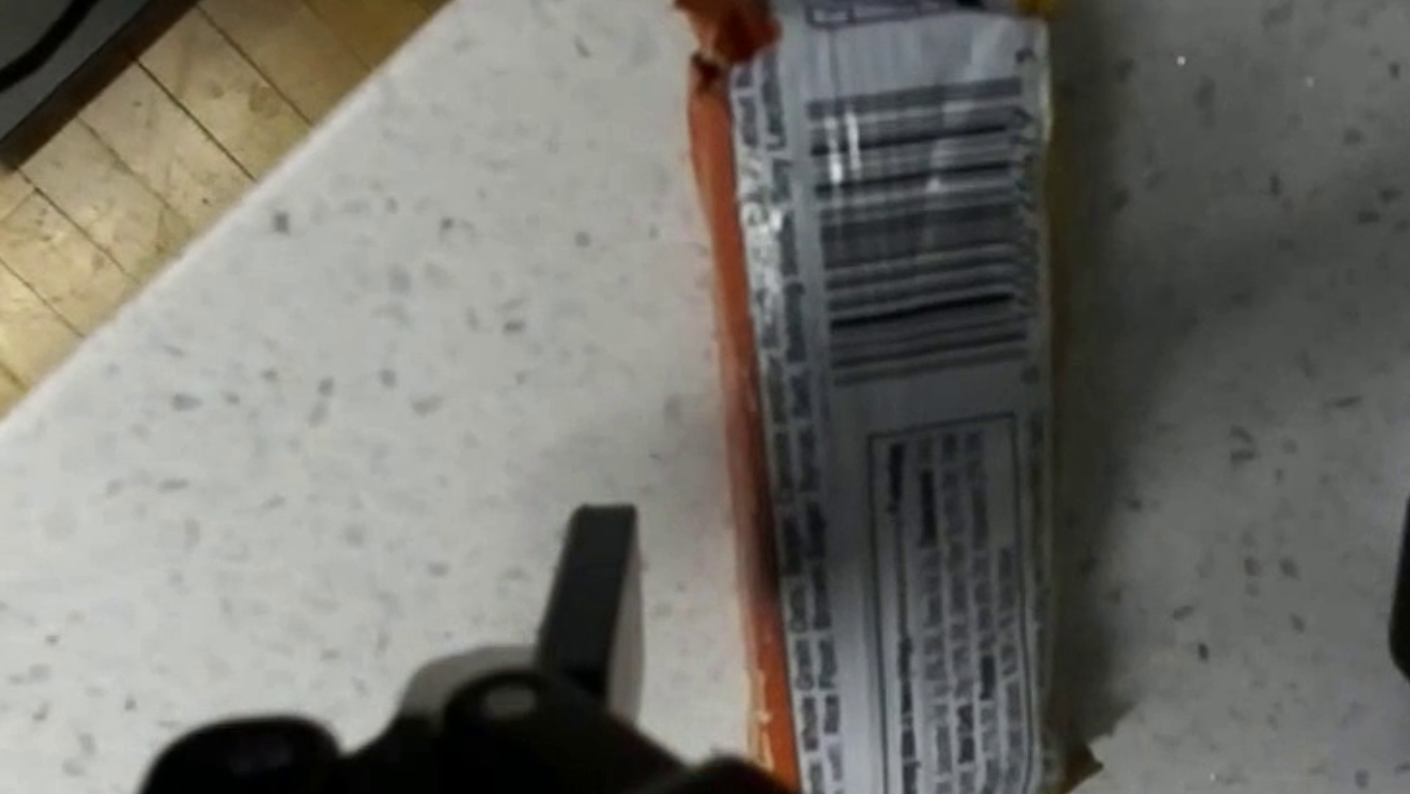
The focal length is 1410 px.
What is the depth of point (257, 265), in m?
0.17
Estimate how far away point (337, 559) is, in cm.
18.6
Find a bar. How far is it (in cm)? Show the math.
Location: (914, 391)
Opposite edges: (721, 371), (1053, 331)
Apparent size = √((1053 - 721)² + (371 - 331)²) = 334 px
Physical size ≈ 3.8 cm
Depth = focal length × physical size / apparent size = 1410 × 3.8 / 334 = 16.0 cm
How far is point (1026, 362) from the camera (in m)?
0.16
